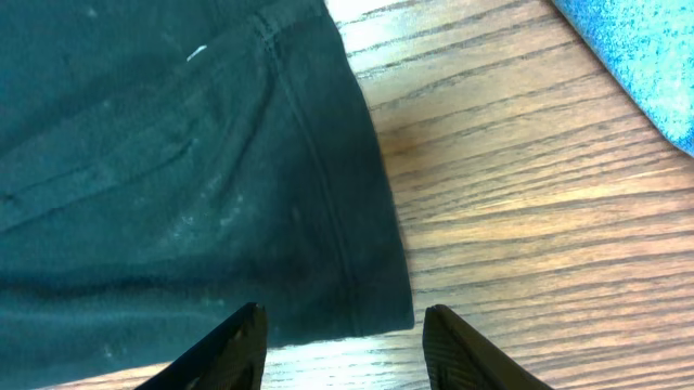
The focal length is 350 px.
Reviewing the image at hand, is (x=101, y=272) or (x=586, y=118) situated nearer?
(x=586, y=118)

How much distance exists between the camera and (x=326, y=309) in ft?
0.481

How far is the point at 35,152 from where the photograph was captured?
135 mm

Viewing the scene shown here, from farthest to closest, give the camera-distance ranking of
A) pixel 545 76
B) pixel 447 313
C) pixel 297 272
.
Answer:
1. pixel 297 272
2. pixel 545 76
3. pixel 447 313

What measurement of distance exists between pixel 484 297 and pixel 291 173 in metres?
0.093

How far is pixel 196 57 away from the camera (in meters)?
0.125

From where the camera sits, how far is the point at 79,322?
153 millimetres

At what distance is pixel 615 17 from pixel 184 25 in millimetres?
139

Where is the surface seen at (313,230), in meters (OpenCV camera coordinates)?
(-0.012, 0.014, 0.139)

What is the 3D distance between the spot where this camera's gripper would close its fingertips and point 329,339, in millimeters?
63

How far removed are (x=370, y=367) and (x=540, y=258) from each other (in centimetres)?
8.5

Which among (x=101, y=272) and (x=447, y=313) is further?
(x=101, y=272)

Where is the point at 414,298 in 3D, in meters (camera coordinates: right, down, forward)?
(0.029, 0.043, 0.145)

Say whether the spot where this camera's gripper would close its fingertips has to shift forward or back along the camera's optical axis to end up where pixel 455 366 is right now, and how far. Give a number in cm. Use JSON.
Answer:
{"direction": "back", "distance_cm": 2.4}

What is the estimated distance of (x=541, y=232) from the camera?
5.37 inches

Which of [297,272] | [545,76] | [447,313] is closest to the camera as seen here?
[447,313]

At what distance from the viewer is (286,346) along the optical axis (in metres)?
0.152

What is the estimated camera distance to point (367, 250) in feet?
0.460

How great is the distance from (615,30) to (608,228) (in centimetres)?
7.2

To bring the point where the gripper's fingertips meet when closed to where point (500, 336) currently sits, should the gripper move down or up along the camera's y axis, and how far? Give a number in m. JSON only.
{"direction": "down", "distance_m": 0.026}

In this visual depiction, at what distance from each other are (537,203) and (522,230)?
0.012 meters

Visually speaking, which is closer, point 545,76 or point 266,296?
point 545,76

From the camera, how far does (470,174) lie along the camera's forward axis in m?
0.132

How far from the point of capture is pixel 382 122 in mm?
129

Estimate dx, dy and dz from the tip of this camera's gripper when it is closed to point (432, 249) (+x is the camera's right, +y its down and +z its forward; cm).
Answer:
(3.5, -1.3, 4.5)

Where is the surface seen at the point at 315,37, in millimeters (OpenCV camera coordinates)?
(-10, -54, 122)

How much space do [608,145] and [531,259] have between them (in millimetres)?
50
